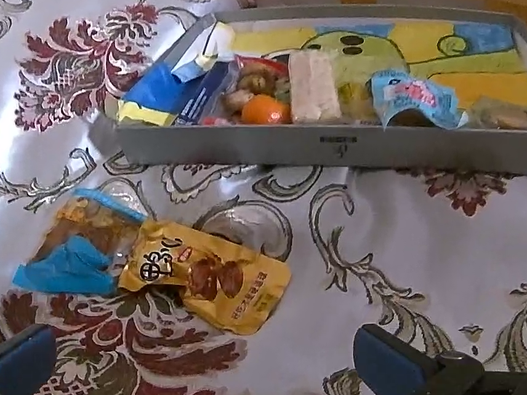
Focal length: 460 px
**Question:** In photo terms, if a rope tied to the blue packet at pixel x=396, y=91 is pulled rightwards, does the blue packet at pixel x=396, y=91 move toward the centre or away from the centre?
**Answer:** away from the centre

**Question:** To bring the blue packet at pixel x=396, y=91 horizontally closer to the yellow snack packet at pixel x=231, y=286, is moving it rightward in the image the wrong way?
**Answer:** yes

